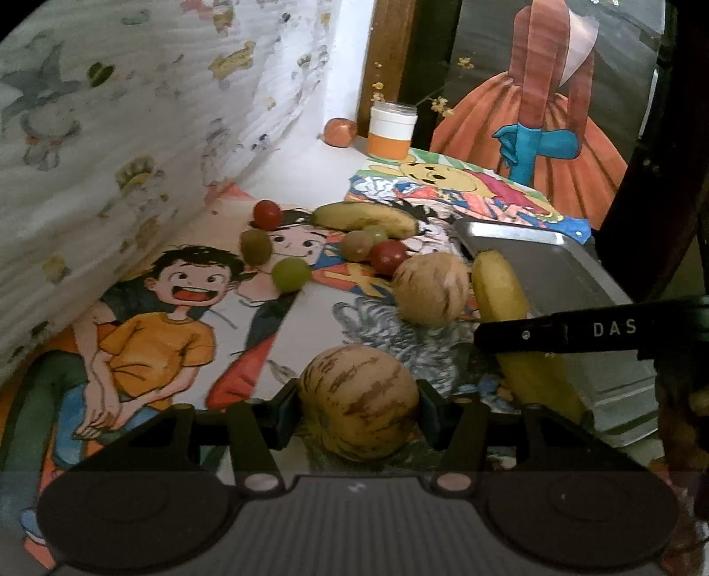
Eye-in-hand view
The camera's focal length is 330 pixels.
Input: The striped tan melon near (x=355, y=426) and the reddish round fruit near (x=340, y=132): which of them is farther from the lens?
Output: reddish round fruit
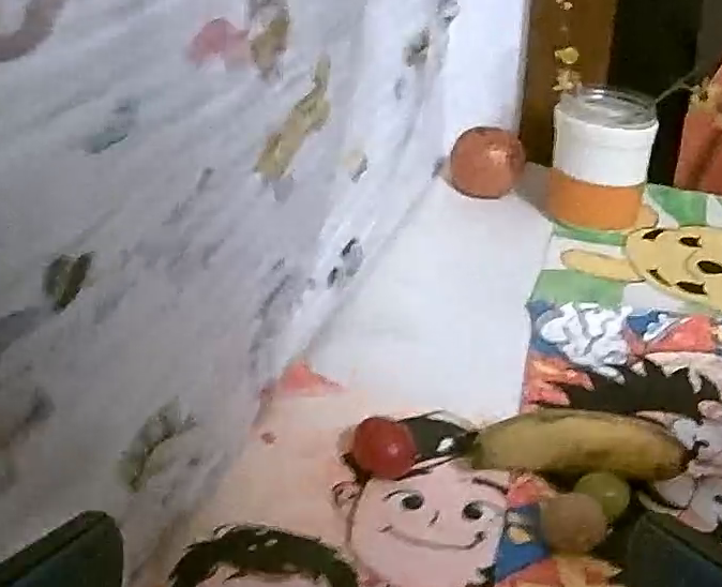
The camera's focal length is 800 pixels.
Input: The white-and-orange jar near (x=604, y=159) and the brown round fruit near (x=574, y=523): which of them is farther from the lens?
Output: white-and-orange jar
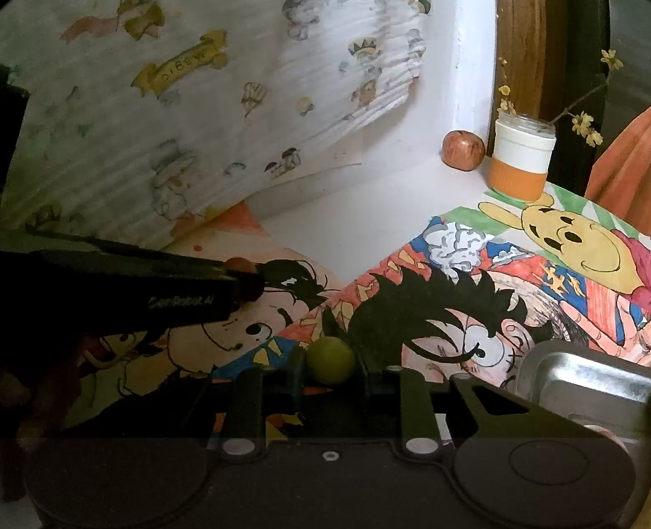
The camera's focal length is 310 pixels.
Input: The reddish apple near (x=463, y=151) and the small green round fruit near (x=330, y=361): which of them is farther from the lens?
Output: reddish apple
